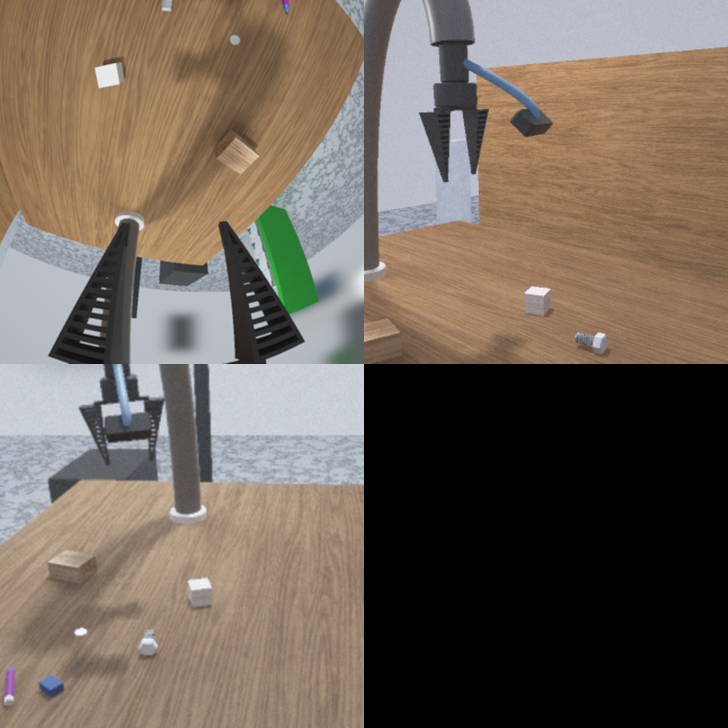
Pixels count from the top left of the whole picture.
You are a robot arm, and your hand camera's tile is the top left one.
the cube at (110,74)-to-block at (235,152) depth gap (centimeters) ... 11.5
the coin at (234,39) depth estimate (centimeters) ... 22.1
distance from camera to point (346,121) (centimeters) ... 105.5
